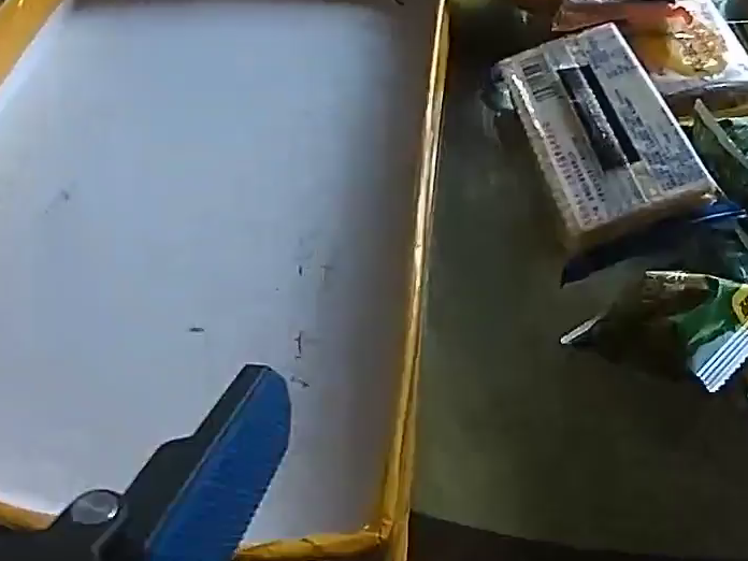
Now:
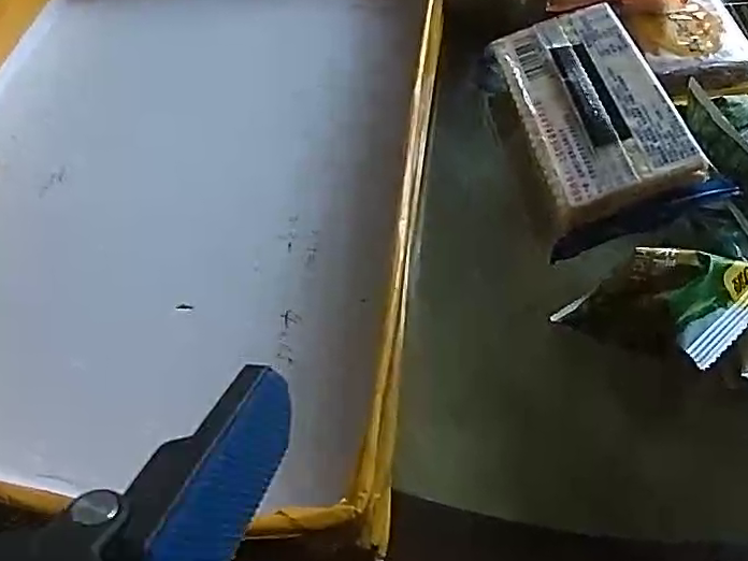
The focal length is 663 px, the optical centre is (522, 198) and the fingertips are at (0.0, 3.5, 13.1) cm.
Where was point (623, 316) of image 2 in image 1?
[633, 338]
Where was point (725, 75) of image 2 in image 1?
[730, 96]
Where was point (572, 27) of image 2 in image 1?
[579, 47]
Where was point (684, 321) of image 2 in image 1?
[693, 345]
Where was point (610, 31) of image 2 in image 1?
[617, 52]
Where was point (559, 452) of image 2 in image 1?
[571, 472]
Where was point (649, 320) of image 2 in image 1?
[659, 343]
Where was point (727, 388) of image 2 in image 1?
[735, 408]
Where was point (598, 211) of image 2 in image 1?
[607, 234]
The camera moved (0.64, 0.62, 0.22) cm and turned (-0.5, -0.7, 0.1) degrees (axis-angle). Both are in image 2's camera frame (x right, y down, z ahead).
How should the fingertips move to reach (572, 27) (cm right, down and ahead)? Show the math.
In image 1: (579, 47)
Lens distortion: small
Without the rotation = (579, 47) rotated by (0.5, 0.7, -0.1) degrees = (587, 41)
Shift in x = 587 − 572 = 15 px
Pixels from centre = 587 − 522 = 65 px
Depth = (focal length × move right − pixels from centre × move ahead) ÷ shift = (663 × 0.64 − 65 × 0.22) ÷ 15 = (424.32 − 14.3) ÷ 15 = 410.02 ÷ 15 = 27.3 cm
Right of the camera ≈ 2.1 cm
Down from the camera ≈ -7.2 cm
Offset = (right, down, depth) − fingertips = (2.1, -7.2, 27.3) − (0.0, 3.5, 13.1) = (2.1, -10.7, 14.2) cm
Between the fingers? no
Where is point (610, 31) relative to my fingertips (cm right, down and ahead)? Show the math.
In image 1: (617, 52)
Lens distortion: small
Without the rotation = (617, 52) rotated by (0.5, 0.7, -0.1) degrees = (625, 45)
Shift in x = 625 − 610 = 15 px
Pixels from centre = 625 − 522 = 103 px
Depth = (focal length × move right − pixels from centre × move ahead) ÷ shift = (663 × 0.64 − 103 × 0.22) ÷ 15 = (424.32 − 22.66) ÷ 15 = 401.66 ÷ 15 = 26.8 cm
Right of the camera ≈ 3.7 cm
Down from the camera ≈ -6.9 cm
Offset = (right, down, depth) − fingertips = (3.7, -6.9, 26.8) − (0.0, 3.5, 13.1) = (3.7, -10.4, 13.7) cm
Between the fingers? no
